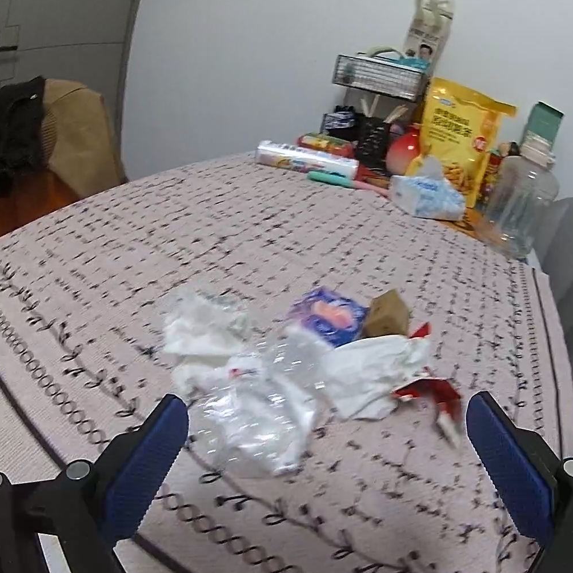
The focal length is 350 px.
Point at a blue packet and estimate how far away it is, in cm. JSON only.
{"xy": [329, 316], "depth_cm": 29.8}
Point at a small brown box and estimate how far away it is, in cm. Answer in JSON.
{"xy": [387, 315], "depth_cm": 28.7}
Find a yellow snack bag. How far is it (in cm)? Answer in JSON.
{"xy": [462, 132], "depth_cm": 69.1}
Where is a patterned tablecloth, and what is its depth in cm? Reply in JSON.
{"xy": [383, 509], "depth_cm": 18.6}
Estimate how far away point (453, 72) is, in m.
0.850
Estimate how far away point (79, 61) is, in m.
1.044
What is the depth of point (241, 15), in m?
1.000
